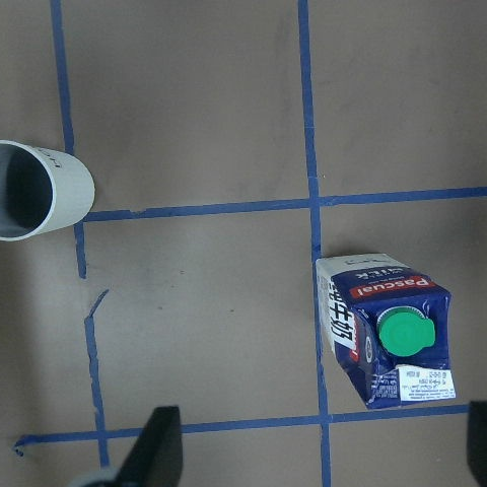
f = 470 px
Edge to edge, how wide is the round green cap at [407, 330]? Something like 3.6 centimeters.
